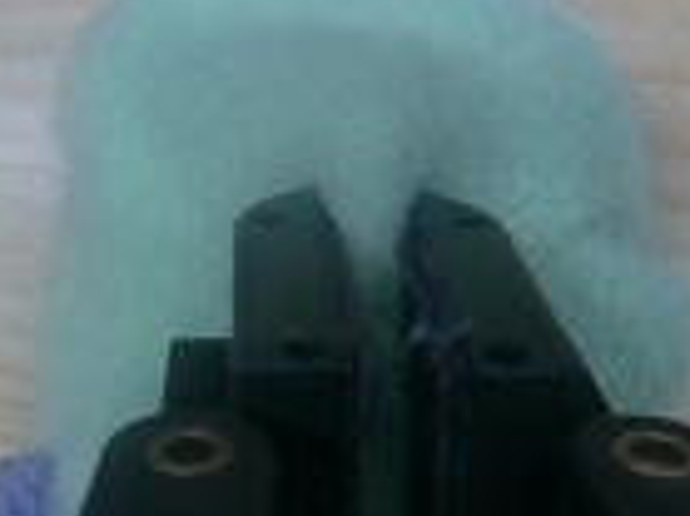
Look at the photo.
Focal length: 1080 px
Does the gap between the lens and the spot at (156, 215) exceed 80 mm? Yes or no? Yes
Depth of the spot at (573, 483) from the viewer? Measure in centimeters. 7.1 cm
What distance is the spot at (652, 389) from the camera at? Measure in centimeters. 12.0 cm
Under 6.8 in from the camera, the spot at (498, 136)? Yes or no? Yes
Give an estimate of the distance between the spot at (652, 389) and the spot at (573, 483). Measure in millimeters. 52 mm
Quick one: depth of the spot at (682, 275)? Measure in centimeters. 13.8 cm
